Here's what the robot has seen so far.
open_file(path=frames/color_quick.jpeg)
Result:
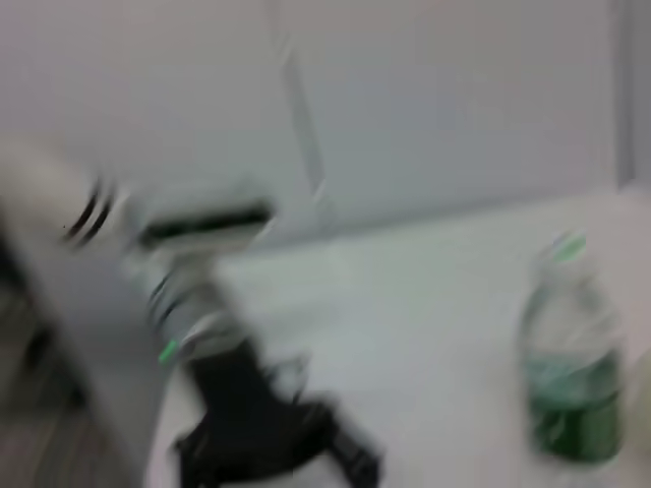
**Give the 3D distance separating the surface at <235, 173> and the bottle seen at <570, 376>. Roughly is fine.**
My estimate is 552 mm.

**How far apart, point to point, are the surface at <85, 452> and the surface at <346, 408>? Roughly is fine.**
It's about 1389 mm.

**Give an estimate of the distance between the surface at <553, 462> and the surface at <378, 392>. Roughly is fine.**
It comes to 144 mm.

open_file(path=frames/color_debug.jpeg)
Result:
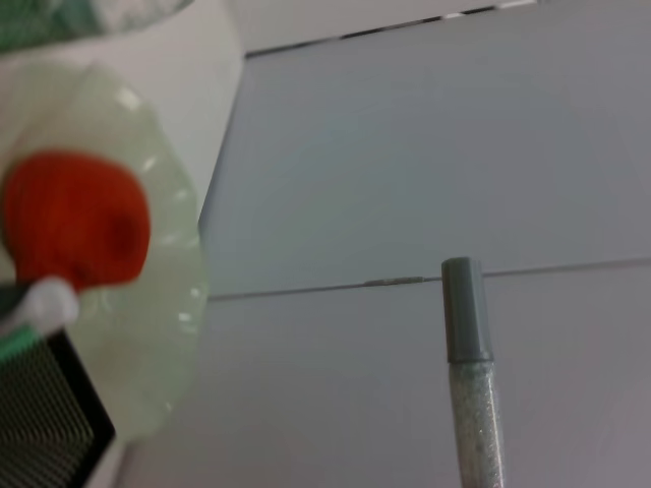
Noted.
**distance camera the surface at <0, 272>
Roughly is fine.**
Estimated at 291 mm.

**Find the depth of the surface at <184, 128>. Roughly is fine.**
The depth is 588 mm.

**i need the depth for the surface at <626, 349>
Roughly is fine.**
About 416 mm from the camera.

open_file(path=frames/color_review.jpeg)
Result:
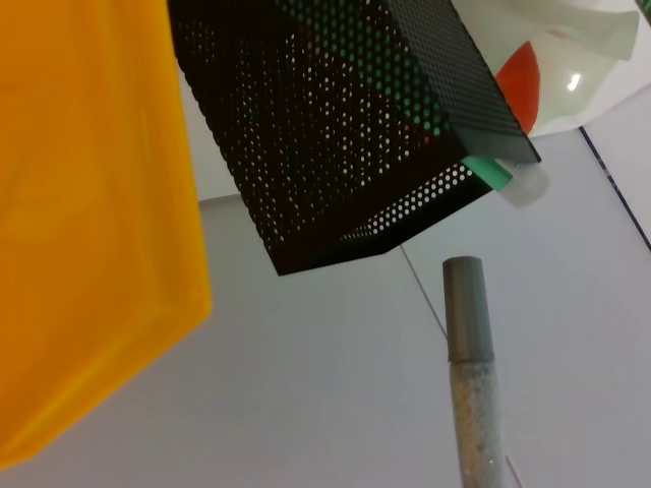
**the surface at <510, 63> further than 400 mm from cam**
no

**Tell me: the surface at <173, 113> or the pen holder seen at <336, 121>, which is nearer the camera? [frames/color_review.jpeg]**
The surface at <173, 113> sits closer.

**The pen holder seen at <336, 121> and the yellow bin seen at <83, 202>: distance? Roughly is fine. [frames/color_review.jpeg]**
Roughly 74 mm in a straight line.

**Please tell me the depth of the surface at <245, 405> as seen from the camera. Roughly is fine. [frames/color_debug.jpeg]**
448 mm from the camera.

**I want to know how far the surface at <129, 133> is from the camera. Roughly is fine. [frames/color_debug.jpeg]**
Maybe 397 mm.

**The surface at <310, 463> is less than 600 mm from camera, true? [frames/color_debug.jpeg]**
yes

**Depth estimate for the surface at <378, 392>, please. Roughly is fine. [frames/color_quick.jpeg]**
Approximately 505 mm.

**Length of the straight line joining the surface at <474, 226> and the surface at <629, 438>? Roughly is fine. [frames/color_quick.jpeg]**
About 358 mm.

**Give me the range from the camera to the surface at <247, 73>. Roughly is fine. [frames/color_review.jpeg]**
I'd say 195 mm.

